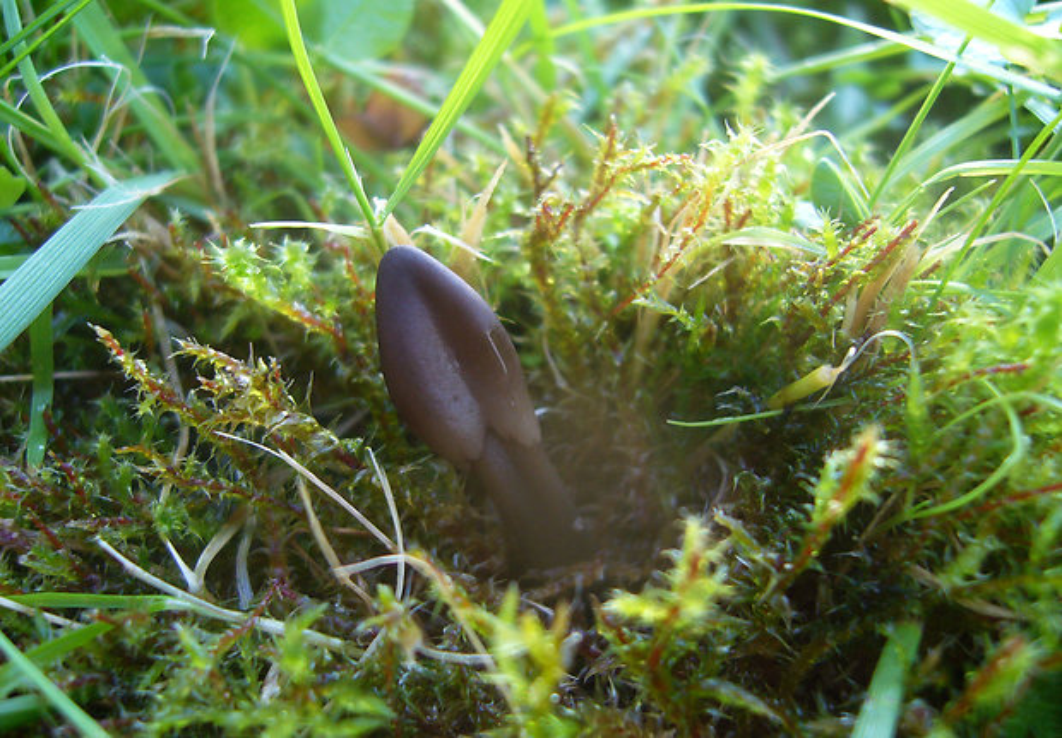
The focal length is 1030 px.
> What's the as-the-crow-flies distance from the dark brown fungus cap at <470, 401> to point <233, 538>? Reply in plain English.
The actual distance between the dark brown fungus cap at <470, 401> and point <233, 538> is close to 1.3 in.
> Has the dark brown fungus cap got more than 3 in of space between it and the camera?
Yes.
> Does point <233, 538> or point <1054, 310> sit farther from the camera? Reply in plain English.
Comparing point <233, 538> with point <1054, 310>, the object at greater depth is point <233, 538>.
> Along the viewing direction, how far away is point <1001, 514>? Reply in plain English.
Point <1001, 514> has a depth from the camera of 4.0 in.
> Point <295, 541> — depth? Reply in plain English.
The z-distance from the camera to point <295, 541> is 4.7 in.
